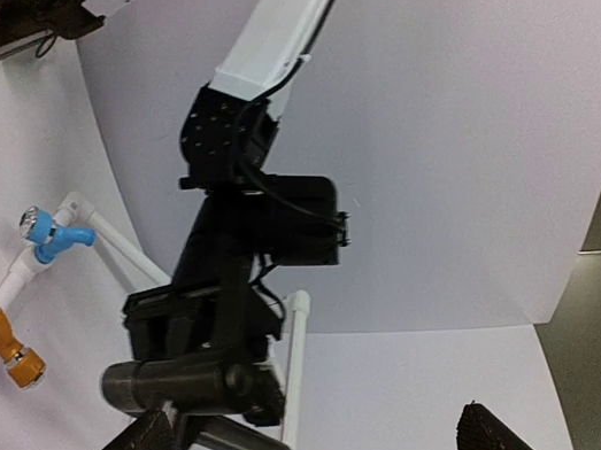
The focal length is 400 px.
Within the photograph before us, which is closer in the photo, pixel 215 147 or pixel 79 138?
pixel 215 147

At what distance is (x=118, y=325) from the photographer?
696 mm

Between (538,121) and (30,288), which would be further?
(538,121)

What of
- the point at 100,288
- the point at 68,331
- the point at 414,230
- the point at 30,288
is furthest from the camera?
the point at 414,230

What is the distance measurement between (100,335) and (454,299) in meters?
0.746

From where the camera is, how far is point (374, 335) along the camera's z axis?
93.0 centimetres

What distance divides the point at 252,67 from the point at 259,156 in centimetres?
7.8

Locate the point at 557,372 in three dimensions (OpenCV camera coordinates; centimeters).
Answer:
(63.9, 36.9, 79.5)

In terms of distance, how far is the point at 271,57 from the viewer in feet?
0.956

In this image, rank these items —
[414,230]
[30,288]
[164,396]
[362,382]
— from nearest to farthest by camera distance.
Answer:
[164,396]
[30,288]
[414,230]
[362,382]

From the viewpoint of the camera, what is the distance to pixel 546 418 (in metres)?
0.670

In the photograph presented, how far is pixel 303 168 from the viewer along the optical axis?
27.53 inches

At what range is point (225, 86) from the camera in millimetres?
296

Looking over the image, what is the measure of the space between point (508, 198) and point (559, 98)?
21.6cm

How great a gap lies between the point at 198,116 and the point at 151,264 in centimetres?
41.3

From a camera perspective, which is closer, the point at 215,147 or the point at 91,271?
the point at 215,147

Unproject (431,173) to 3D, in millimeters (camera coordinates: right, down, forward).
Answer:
(233, -92, 676)

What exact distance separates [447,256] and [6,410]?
0.819 m

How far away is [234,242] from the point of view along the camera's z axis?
0.286 metres

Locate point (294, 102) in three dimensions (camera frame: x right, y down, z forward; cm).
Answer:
(-1.0, -20.1, 63.1)

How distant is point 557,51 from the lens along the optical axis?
0.513 m

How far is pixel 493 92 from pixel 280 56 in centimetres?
44.7

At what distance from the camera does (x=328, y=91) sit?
2.005 ft
